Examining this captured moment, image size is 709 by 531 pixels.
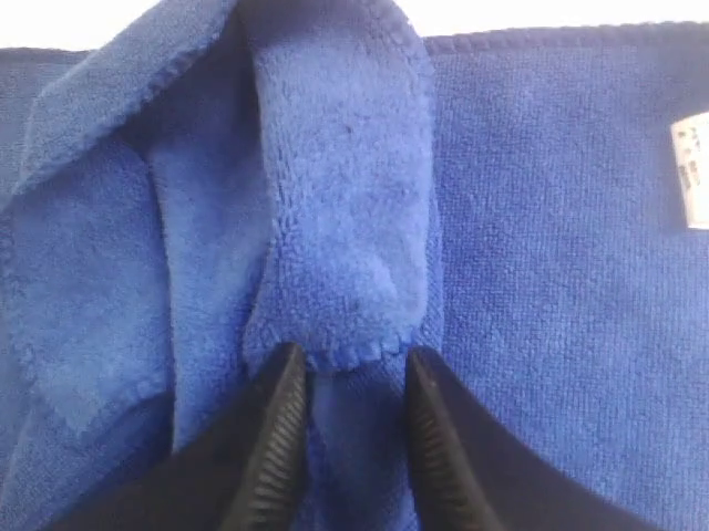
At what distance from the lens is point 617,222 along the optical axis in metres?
0.14

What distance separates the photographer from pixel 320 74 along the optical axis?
0.13m

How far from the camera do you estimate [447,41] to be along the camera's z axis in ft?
0.53

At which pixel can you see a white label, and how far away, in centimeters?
(691, 172), 13.2 centimeters

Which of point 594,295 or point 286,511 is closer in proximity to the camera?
point 286,511

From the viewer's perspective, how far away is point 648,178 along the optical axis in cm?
13.7

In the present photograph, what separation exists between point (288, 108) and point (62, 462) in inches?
4.30

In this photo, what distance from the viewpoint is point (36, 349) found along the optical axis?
14.6cm

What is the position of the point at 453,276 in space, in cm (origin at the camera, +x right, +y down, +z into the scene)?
(2.7, 0.9, 14.8)

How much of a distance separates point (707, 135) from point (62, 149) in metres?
0.16

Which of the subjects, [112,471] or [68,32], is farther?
[68,32]

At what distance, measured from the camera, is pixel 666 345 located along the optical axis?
0.13m

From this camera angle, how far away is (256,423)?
83mm

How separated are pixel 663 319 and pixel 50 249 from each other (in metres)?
0.16

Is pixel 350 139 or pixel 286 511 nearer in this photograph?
pixel 286 511

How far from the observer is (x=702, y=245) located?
0.431ft

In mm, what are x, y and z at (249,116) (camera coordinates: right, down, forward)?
(-30, -36, 157)

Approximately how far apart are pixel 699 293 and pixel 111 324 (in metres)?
0.15
